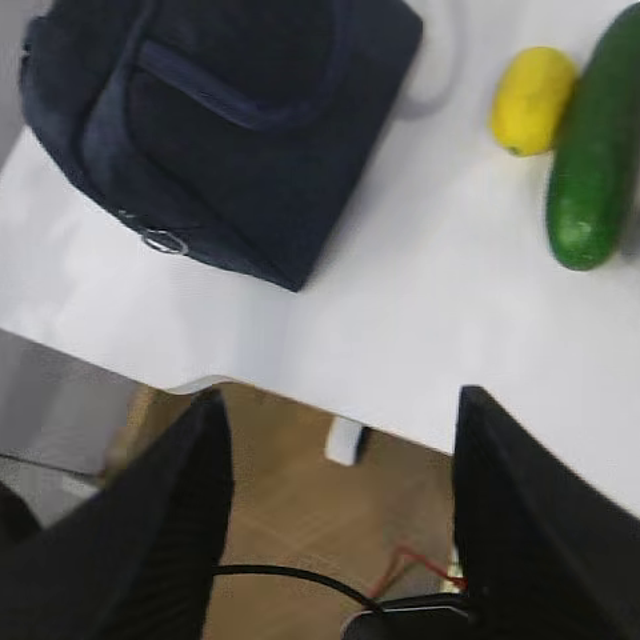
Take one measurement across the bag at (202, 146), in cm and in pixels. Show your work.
Actual size ≈ 21.3 cm
Edge pixels: (43, 146), (374, 146)
Size in pixels = 374 - 43 = 331 px
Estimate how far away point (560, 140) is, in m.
0.365
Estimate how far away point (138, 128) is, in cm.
34.2
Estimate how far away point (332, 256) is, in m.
0.458
